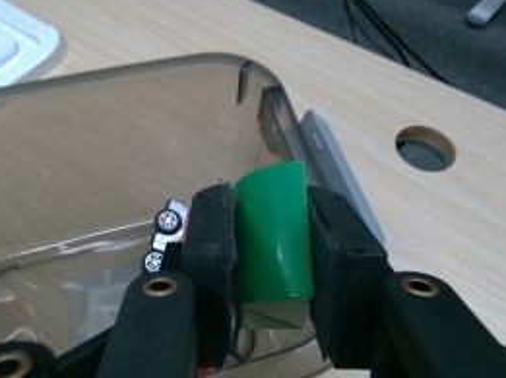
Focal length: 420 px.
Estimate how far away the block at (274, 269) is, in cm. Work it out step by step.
Physical size ≈ 3.7 cm
Endpoints: (274, 165), (274, 328)
Size in pixels = 328 − 165 = 163 px
Depth = focal length × physical size / size in pixels = 420 × 3.7 / 163 = 9.5 cm
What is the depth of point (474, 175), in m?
0.337
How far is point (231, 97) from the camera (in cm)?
23.2
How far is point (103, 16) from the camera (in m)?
0.454
